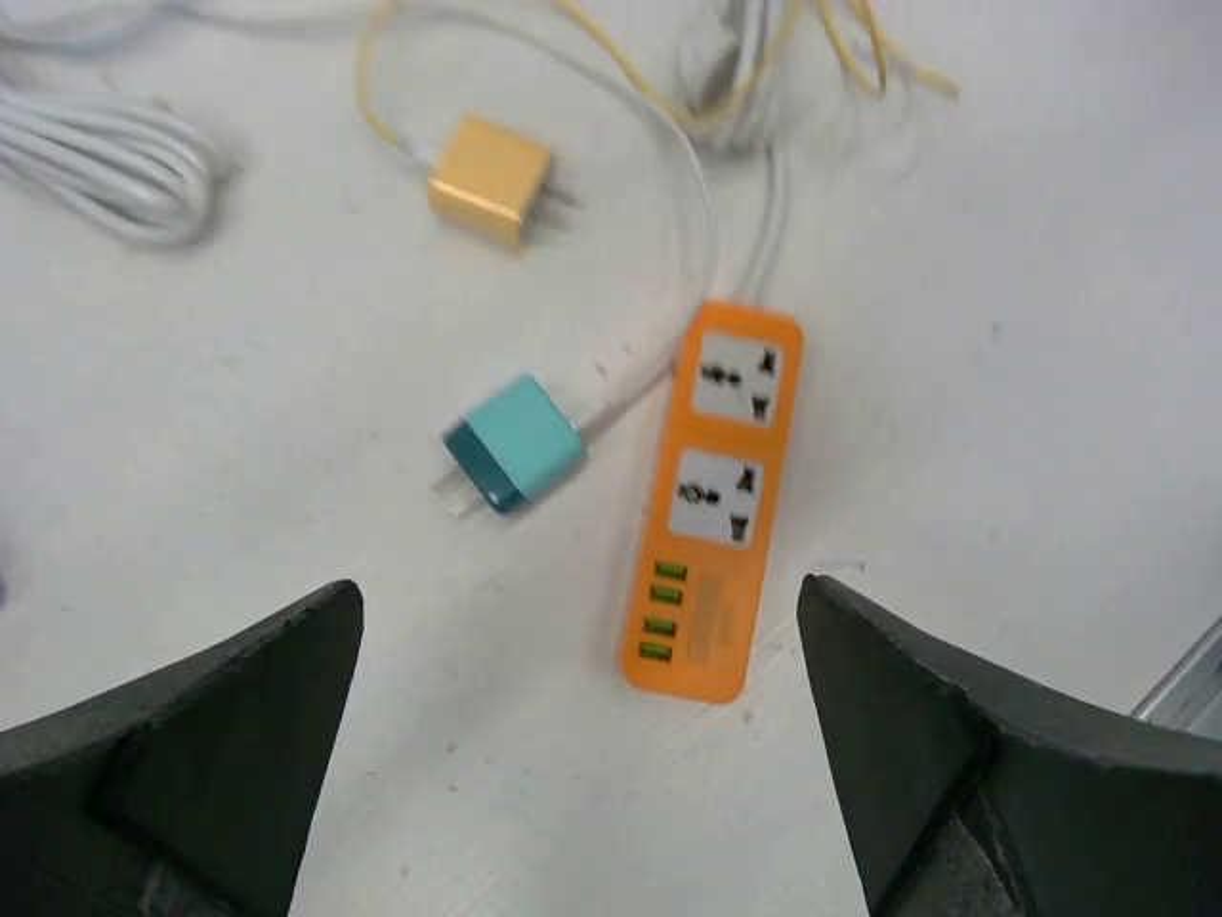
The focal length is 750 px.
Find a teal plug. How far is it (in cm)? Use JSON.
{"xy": [512, 446], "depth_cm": 28.3}
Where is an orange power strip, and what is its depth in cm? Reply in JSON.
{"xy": [716, 501], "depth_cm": 28.5}
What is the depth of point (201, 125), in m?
0.319
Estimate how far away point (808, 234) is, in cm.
33.0
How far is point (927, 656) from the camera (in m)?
0.099
